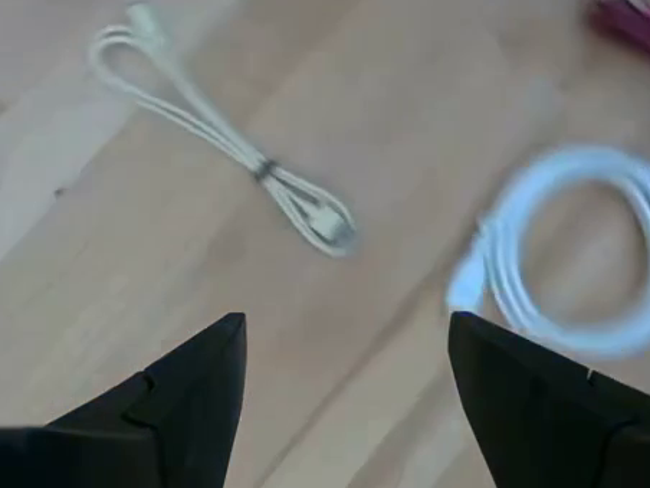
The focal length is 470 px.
So is the point at 88,133 further from the camera than 11 centimeters, would you say?
Yes.
Work out which of the point at 583,351 and the point at 62,405 is closer to the camera.
The point at 62,405.
Check which of the point at 22,29 and the point at 481,147 is farther from the camera.
The point at 481,147.
What depth does the camera see the point at 580,159 at (cm)? No need to be exact.
29 centimeters.
Depth to the point at 357,233, please. (Unit: cm) No need to be exact.
28 centimeters.
dist the point at 580,159 to the point at 22,29 (cm)? No need to be exact.
32 centimeters.
